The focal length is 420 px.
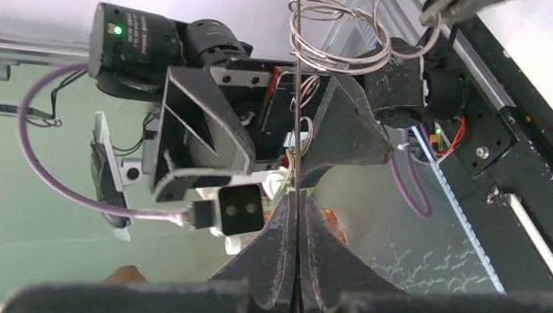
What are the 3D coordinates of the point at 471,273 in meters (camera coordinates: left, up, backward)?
(-0.228, -0.137, -0.475)

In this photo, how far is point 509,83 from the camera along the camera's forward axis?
442 mm

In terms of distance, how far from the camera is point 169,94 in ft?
0.781

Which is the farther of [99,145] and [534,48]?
[99,145]

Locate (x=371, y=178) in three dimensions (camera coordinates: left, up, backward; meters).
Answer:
(-0.151, -0.035, -0.658)

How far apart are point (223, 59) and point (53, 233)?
1476mm

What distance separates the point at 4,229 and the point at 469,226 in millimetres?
1491

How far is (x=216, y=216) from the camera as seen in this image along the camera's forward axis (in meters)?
0.339

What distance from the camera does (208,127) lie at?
0.758 feet

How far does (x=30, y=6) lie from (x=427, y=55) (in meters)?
0.566

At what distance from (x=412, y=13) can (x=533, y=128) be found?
9.87 inches

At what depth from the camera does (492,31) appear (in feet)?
1.506

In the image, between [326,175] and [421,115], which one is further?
[326,175]

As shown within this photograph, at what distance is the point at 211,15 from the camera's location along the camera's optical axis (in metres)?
0.701

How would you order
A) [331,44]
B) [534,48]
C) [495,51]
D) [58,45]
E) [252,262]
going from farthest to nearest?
[331,44] > [58,45] > [495,51] > [534,48] > [252,262]

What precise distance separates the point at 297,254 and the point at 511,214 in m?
0.419

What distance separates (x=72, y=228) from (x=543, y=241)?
153.7 centimetres

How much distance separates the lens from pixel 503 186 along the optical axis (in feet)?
1.446

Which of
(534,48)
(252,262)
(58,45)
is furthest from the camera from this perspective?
(58,45)

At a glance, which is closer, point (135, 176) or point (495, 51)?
point (495, 51)

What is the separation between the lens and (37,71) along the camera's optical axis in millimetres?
711

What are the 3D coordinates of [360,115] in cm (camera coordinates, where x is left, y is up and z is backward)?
(-5.3, 2.6, -26.0)

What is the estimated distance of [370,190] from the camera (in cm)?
65.8
